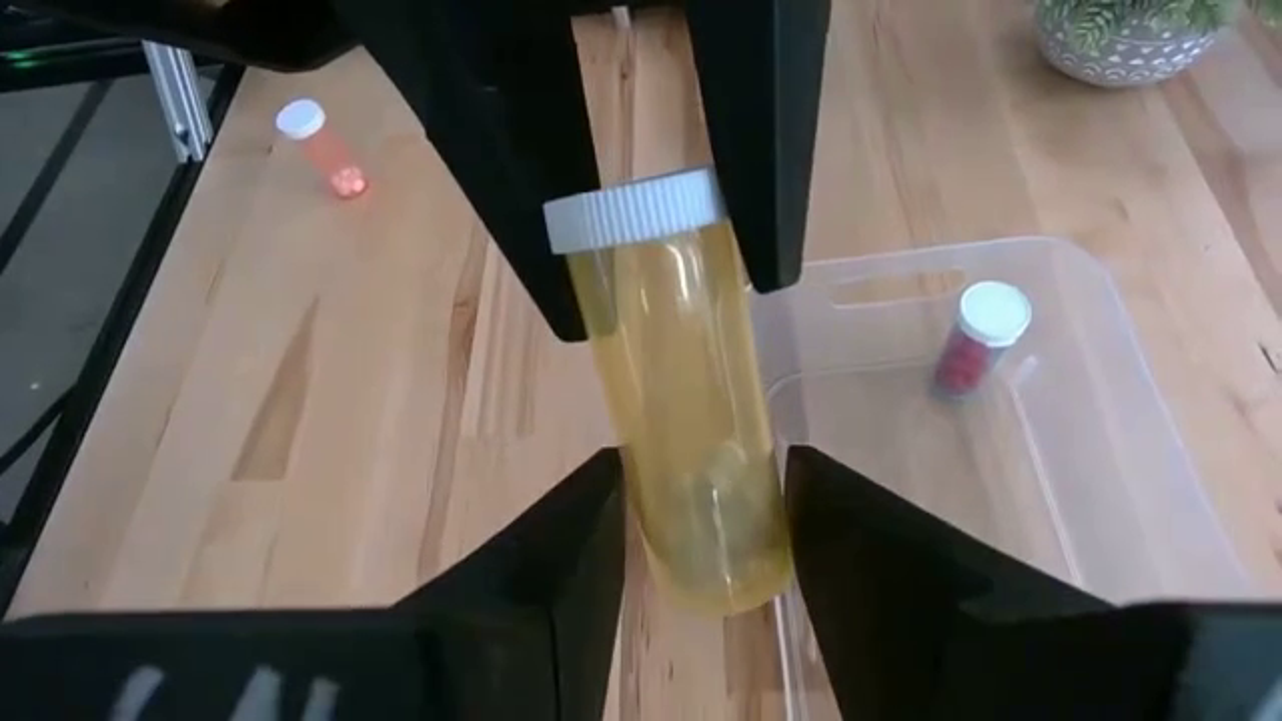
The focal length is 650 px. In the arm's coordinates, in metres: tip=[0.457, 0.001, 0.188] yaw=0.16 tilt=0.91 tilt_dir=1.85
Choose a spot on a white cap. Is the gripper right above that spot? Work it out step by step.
White cap: at (631, 211)
Spot straight below the gripper: (717, 469)
Gap right in the image ≈ -0.007 m
Gap up in the image ≈ 0.020 m
Image right, in the arm's axes = (cos(yaw), sin(yaw)) = (cos(0.16), sin(0.16)) = (0.987, 0.159)
Image up, in the arm's axes = (-sin(yaw), cos(yaw)) = (-0.159, 0.987)
Move = gap right × image right + gap up × image up = -0.007 × (0.987, 0.159) + 0.020 × (-0.159, 0.987) = (-0.010, 0.019) m
New position = tip + move = (0.457, 0.001) + (-0.010, 0.019) = (0.447, 0.020) m
Length of the move = √((-0.010)² + 0.019²) = 0.021 m
Lined up (within 0.02 m)? 0.021 ≥ 0.02, so no
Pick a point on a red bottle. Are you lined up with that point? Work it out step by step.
Red bottle: at (970, 343)
Spot straight below the gripper: (717, 469)
Gap right in the image ≈ 0.100 m
Gap up in the image ≈ 0.102 m
Image right, in the arm's axes = (cos(yaw), sin(yaw)) = (cos(0.16), sin(0.16)) = (0.987, 0.159)
Image up, in the arm's axes = (-sin(yaw), cos(yaw)) = (-0.159, 0.987)
Move = gap right × image right + gap up × image up = 0.100 × (0.987, 0.159) + 0.102 × (-0.159, 0.987) = (0.082, 0.117) m
New position = tip + move = (0.457, 0.001) + (0.082, 0.117) = (0.539, 0.118) m
Length of the move = √(0.082² + 0.117²) = 0.143 m
Lined up (within 0.02 m)? 0.143 ≥ 0.02, so no
